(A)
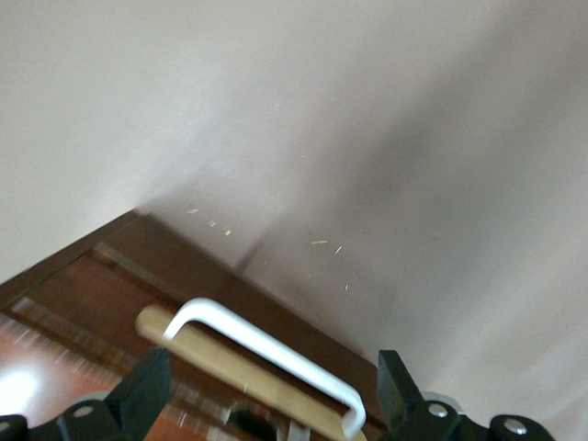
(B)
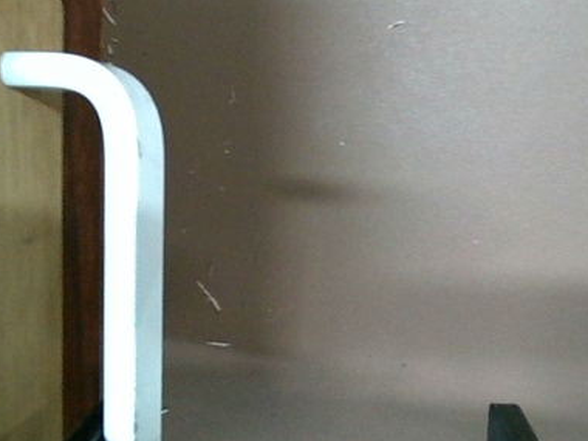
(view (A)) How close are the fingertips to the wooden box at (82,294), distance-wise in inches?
5.5
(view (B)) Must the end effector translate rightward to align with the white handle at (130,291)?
no
